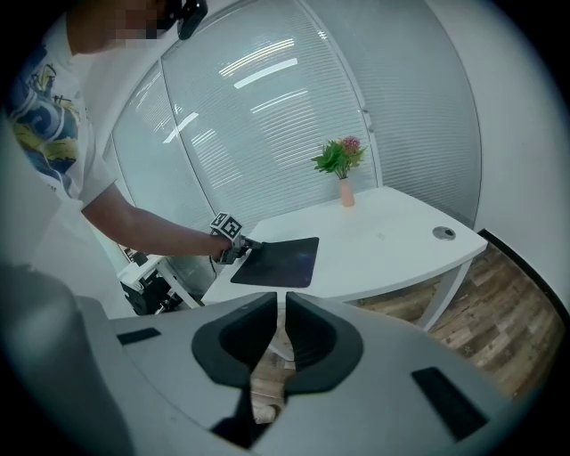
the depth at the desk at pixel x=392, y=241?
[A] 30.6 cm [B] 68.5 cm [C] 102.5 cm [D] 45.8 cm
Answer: A
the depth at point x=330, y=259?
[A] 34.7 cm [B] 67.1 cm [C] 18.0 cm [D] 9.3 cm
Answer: A
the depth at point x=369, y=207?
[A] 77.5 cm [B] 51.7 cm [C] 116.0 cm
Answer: B
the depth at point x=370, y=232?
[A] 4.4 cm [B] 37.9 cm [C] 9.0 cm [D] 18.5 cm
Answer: B
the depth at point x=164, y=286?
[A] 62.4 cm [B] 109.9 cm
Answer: B
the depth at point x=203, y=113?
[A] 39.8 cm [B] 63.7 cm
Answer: B
